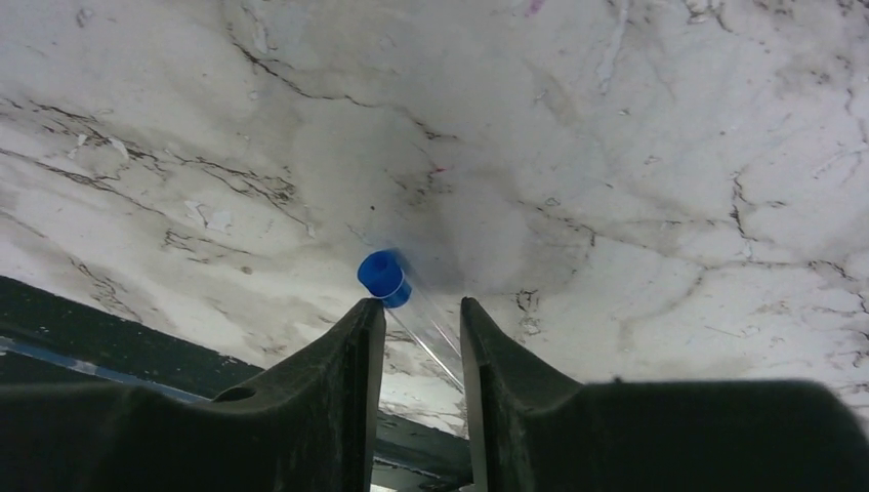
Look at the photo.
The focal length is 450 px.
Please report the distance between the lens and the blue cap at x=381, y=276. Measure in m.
0.143 m
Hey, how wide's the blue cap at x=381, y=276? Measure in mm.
13 mm
